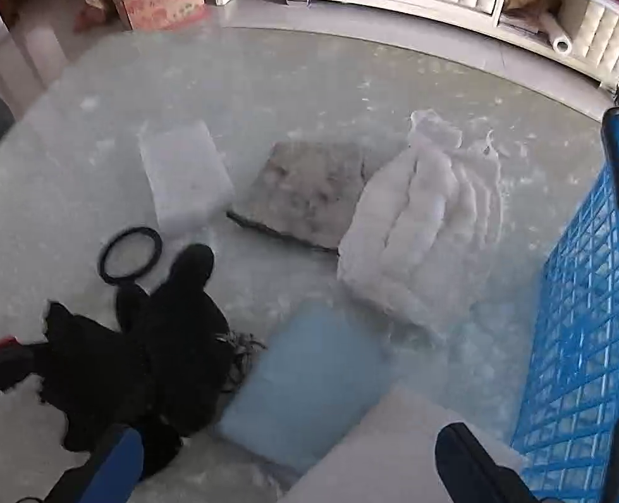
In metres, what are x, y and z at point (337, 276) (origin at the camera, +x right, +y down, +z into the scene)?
(0.014, 0.013, 0.199)

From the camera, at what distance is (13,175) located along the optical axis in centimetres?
28.3

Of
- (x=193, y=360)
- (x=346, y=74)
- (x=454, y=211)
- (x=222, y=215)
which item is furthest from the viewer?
(x=346, y=74)

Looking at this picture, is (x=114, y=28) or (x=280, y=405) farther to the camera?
(x=114, y=28)

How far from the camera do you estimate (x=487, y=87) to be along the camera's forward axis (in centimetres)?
32.2

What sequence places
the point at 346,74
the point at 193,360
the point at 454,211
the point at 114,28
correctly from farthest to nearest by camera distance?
the point at 114,28
the point at 346,74
the point at 454,211
the point at 193,360

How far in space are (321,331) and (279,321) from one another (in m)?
0.03

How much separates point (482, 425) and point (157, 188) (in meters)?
0.25

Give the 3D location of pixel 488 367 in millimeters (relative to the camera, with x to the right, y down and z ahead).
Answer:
(98, 59, 187)

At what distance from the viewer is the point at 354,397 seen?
17.1cm

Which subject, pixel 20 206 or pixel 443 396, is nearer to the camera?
pixel 443 396

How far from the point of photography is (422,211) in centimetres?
20.1

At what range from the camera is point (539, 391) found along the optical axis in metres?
0.16

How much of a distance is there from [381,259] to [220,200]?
0.12 metres

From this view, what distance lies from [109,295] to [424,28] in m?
1.44

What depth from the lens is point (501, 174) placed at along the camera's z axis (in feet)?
0.86

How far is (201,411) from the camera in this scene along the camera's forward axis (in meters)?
0.16

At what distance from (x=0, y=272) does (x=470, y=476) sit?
31.8 centimetres

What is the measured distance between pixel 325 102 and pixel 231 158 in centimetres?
9.4

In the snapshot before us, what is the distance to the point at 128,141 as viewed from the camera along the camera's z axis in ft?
0.94

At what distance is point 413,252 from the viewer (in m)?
0.19

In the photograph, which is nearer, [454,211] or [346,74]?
[454,211]

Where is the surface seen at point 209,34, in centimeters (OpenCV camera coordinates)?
(-10.6, -25.1, 38.0)
